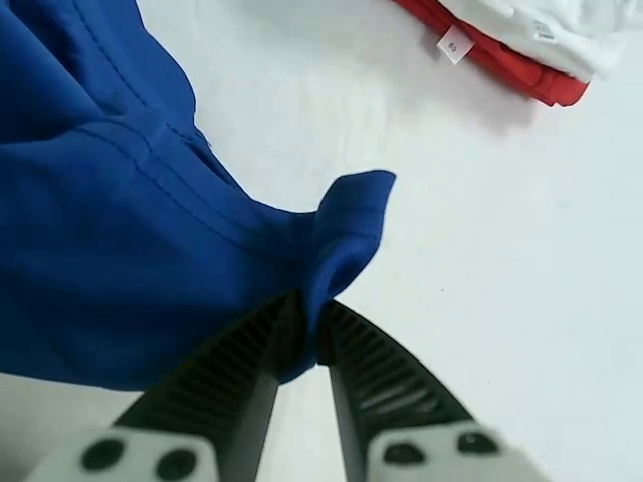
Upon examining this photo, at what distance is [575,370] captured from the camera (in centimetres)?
25.7

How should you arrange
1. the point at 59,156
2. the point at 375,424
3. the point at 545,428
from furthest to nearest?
the point at 545,428, the point at 59,156, the point at 375,424

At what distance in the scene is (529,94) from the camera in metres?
0.231

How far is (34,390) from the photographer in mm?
159

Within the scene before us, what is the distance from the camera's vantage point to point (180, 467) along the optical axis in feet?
0.233

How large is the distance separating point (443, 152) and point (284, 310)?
5.65 inches

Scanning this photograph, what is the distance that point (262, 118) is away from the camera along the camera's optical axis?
197mm

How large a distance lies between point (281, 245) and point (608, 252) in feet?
0.699

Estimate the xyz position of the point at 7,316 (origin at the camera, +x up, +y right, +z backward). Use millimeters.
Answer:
(-24, -101, -141)

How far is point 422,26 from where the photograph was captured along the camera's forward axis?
0.230 metres

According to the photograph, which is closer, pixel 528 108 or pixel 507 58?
pixel 507 58

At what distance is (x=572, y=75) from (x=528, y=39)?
3.6 cm

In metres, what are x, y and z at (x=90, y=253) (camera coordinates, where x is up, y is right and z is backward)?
(-0.004, -0.075, -0.142)

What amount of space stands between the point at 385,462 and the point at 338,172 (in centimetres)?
15.2

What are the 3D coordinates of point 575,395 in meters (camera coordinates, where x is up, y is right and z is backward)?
(-0.087, 0.137, -0.257)

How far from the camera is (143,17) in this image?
0.592 ft

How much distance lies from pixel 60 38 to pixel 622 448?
0.347 meters

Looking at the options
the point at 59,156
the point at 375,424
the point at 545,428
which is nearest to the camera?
the point at 375,424

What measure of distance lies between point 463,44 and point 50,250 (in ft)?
0.644

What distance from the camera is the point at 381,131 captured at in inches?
8.61

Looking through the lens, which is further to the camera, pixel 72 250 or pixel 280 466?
pixel 280 466

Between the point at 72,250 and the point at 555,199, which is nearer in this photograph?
the point at 72,250

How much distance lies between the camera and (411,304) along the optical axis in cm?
22.0
